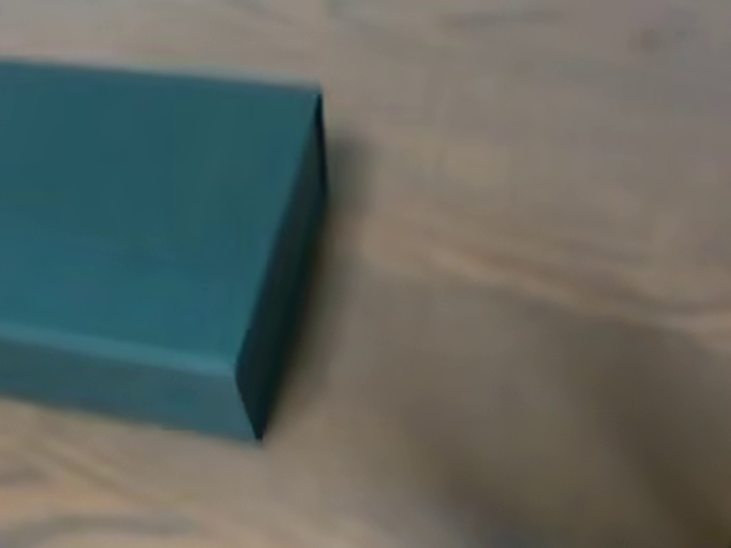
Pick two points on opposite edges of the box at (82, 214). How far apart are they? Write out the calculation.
True size ≈ 19.1 cm
Edge pixels: (48, 404), (109, 69)
Apparent size = sqrt((109 - 48)^2 + (404 - 69)^2) = 341 px
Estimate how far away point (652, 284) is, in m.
0.392
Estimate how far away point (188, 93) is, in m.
0.374
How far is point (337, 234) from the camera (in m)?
0.424
